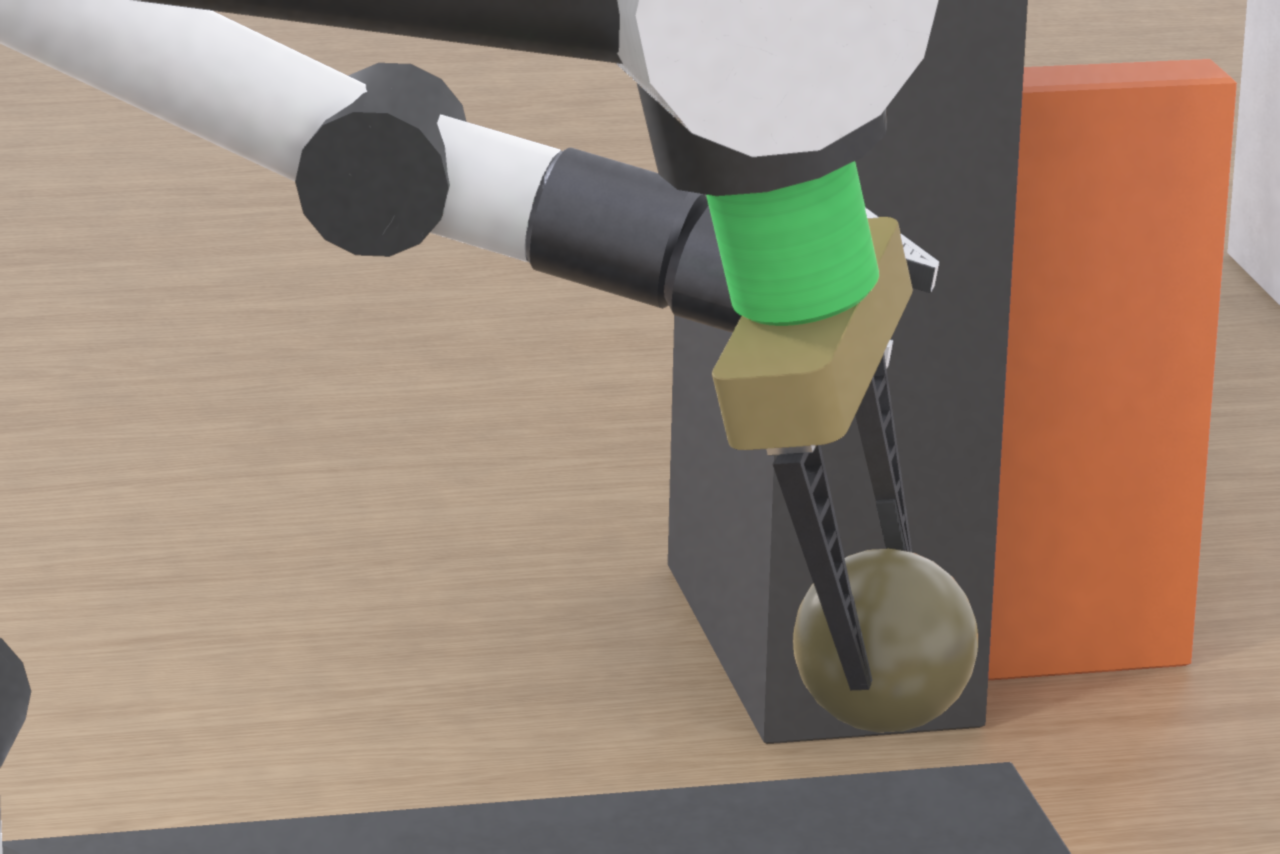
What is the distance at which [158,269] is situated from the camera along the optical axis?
470.9 cm

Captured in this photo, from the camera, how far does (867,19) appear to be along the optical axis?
1.38 m

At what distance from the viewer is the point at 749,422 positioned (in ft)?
4.71

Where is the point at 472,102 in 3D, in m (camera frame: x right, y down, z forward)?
(-0.210, -0.406, 5.297)

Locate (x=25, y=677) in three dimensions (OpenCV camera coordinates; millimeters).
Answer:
(-258, 105, 1779)

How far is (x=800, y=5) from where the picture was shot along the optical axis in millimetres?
1372

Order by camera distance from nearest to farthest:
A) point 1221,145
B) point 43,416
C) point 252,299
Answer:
point 1221,145, point 43,416, point 252,299

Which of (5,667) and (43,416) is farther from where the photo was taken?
(43,416)

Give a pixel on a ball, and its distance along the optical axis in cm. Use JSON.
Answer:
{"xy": [898, 643], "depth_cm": 150.3}

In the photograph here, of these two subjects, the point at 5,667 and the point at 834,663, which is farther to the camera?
the point at 5,667

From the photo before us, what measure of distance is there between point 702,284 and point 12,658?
1.154 ft

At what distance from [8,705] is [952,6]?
180.3 cm

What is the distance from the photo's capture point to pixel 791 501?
1450 millimetres

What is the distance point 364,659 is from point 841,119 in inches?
95.66

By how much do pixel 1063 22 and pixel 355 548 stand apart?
6.500 ft

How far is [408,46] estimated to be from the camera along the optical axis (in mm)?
5512

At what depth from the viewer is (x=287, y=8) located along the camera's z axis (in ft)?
4.42

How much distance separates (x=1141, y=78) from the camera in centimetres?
359.0
